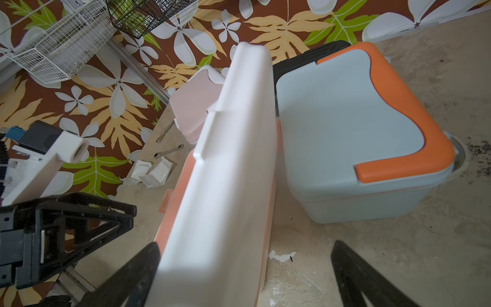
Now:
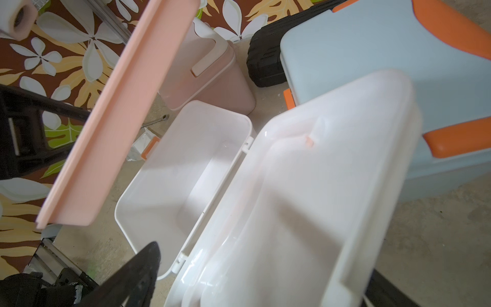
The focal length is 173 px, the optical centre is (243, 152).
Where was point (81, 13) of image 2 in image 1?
[111, 63]
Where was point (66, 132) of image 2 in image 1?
[92, 163]
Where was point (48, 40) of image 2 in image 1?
[84, 86]
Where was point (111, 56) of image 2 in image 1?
[133, 95]
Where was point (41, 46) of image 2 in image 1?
[78, 91]
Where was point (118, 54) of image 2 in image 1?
[139, 93]
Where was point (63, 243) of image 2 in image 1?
[84, 268]
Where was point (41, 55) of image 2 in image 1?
[78, 99]
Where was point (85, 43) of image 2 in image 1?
[113, 86]
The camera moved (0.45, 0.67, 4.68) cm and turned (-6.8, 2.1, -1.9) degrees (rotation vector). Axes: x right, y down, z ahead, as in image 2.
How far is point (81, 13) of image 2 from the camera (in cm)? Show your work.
Match in image 1: (111, 63)
Lens distortion: small, but non-square pixels can throw off triangulation
Estimated depth ≈ 60.5 cm
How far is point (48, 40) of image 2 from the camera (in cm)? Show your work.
Match in image 1: (84, 86)
Lens distortion: small, but non-square pixels can throw off triangulation
Estimated depth ≈ 54.1 cm
